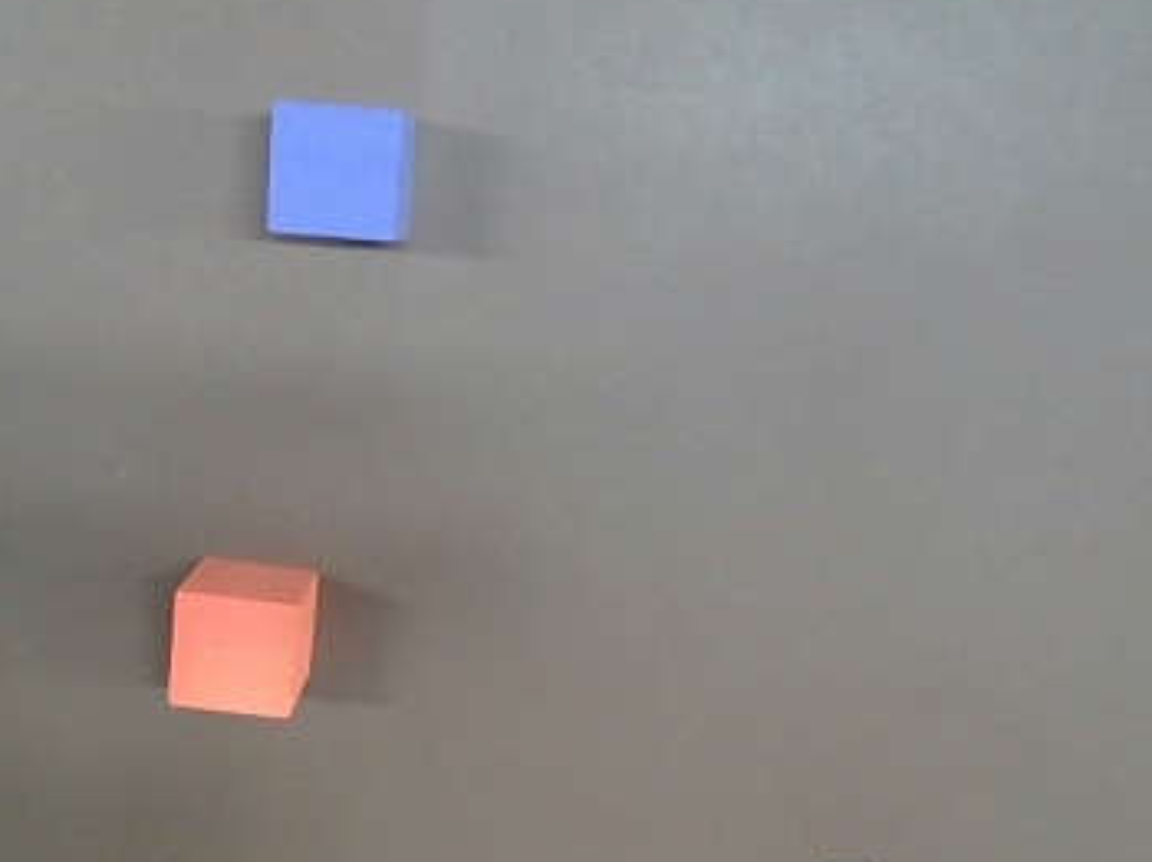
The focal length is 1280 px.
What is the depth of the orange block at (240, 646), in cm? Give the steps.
True span ~ 7.7 cm
Edges: (233, 713), (249, 562)
Span in pixels = sqrt((249 - 233)**2 + (713 - 562)**2) = 152 px
Depth = focal length * true span / span in pixels = 1280 * 7.7 / 152 = 64.8 cm
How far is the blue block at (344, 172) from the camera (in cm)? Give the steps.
True span ~ 6.4 cm
Edges: (272, 168), (410, 177)
Span in pixels = sqrt((410 - 272)**2 + (177 - 168)**2) = 138 px
Depth = focal length * true span / span in pixels = 1280 * 6.4 / 138 = 59.4 cm
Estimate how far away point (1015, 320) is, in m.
0.648
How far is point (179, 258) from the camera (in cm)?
65.4
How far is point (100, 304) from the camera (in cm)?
66.0
